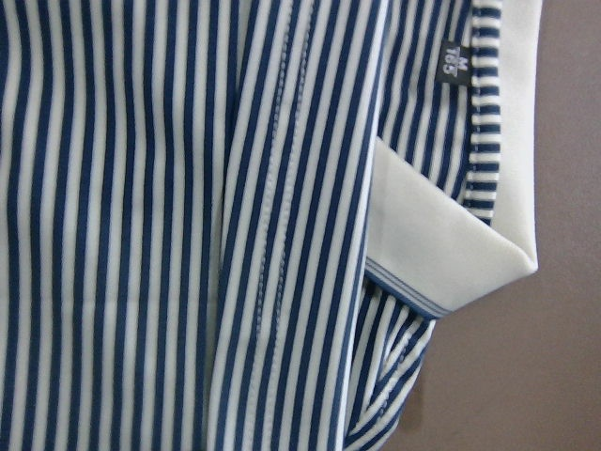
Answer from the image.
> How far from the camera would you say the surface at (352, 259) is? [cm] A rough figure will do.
14 centimeters
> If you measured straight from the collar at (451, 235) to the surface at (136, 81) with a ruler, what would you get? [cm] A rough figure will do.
11 centimeters
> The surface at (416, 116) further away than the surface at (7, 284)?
yes
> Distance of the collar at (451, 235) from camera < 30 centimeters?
yes
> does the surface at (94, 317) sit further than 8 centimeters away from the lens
yes
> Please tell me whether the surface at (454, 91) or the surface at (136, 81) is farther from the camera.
the surface at (454, 91)
